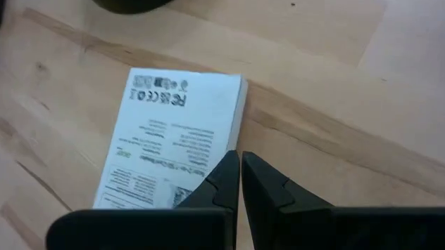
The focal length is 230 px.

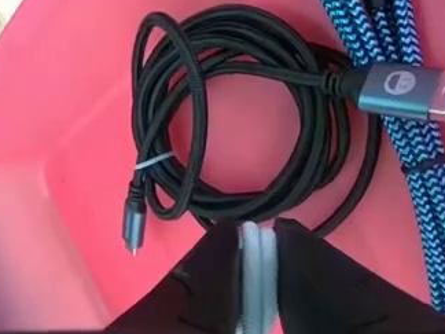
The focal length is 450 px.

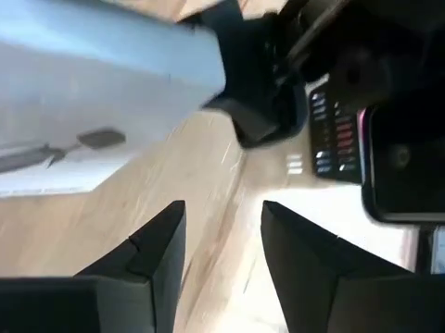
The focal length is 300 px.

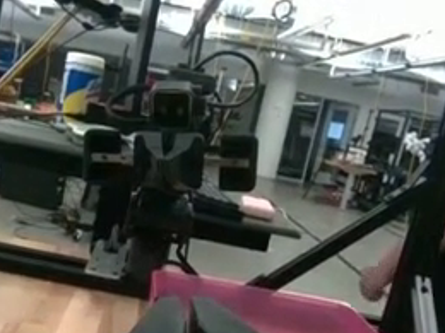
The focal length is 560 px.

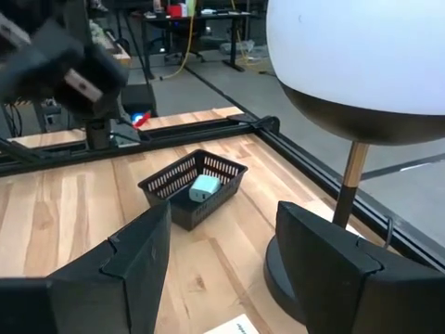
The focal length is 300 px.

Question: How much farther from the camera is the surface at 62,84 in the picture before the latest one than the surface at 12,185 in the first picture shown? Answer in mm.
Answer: 1335 mm

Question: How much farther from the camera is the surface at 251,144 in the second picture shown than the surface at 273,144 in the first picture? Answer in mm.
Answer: 36 mm

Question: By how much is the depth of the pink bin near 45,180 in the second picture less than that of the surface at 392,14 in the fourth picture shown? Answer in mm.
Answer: 4431 mm

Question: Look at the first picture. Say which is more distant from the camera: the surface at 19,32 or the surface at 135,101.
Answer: The surface at 19,32

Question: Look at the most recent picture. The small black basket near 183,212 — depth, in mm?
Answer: 439 mm

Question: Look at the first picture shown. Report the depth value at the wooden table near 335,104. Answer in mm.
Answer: 130 mm

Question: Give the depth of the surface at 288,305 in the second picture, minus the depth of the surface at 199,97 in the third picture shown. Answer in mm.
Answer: 23 mm

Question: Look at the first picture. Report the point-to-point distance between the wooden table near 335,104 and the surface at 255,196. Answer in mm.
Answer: 81 mm

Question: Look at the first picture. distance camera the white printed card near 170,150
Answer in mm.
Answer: 132 mm

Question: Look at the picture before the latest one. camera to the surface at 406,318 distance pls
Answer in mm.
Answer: 807 mm

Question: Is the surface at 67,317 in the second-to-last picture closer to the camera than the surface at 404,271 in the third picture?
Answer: No

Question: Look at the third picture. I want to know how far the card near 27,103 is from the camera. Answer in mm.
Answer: 55 mm

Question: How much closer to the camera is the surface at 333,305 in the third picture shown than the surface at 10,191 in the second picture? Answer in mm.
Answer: 187 mm

